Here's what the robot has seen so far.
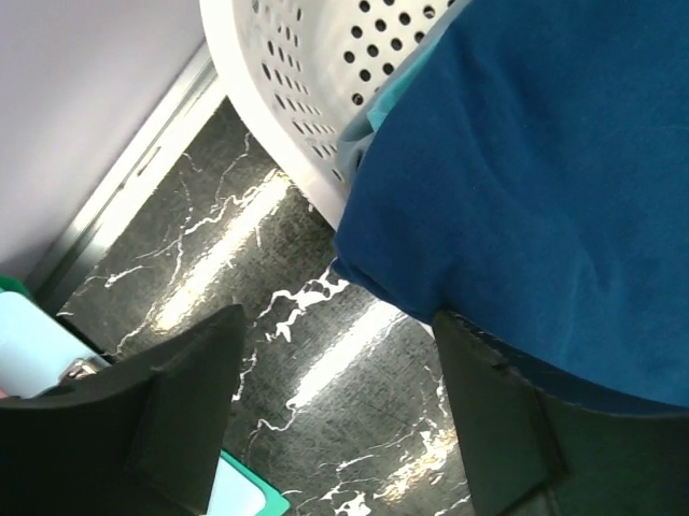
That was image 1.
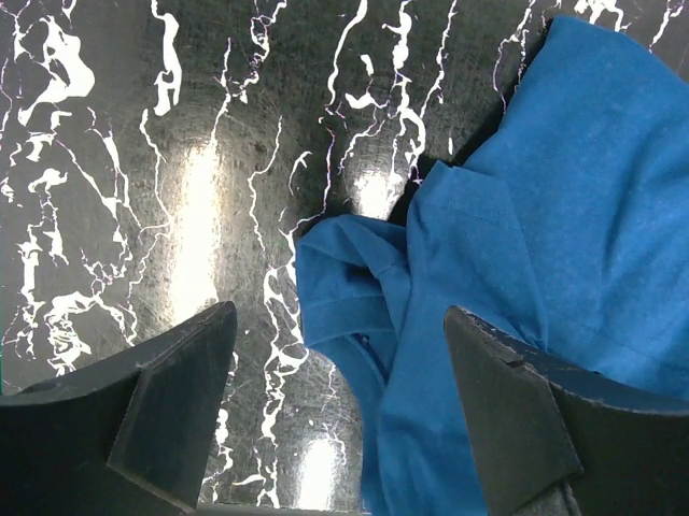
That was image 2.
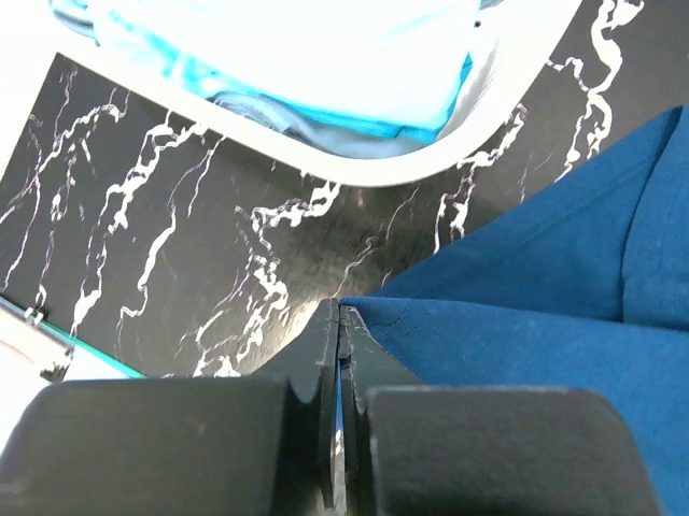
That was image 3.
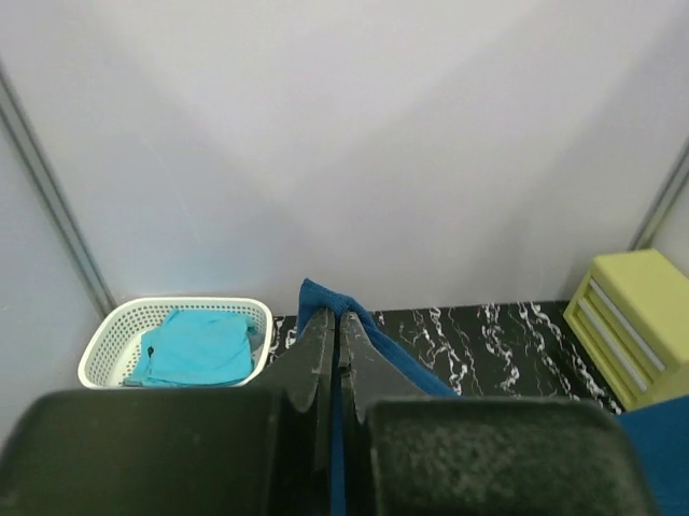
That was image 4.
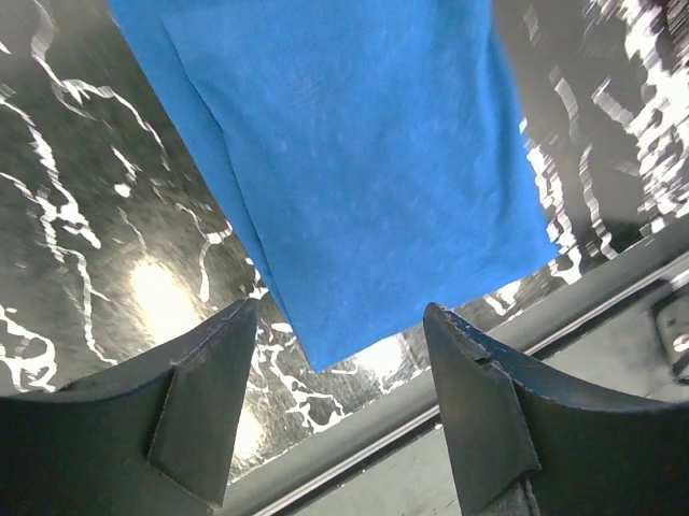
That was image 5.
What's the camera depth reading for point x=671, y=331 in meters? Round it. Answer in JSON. {"estimate_m": 0.33}
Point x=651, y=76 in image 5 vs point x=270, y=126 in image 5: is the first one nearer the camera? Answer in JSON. {"estimate": false}
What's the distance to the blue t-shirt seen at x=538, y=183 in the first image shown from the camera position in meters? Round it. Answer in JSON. {"estimate_m": 0.15}
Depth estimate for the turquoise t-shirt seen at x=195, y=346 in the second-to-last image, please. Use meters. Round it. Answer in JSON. {"estimate_m": 0.85}
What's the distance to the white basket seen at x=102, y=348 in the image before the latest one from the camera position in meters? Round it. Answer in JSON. {"estimate_m": 0.85}
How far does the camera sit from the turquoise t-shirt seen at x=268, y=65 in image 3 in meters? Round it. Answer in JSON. {"estimate_m": 0.23}
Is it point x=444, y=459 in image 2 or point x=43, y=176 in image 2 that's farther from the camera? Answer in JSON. {"estimate": "point x=444, y=459 in image 2"}
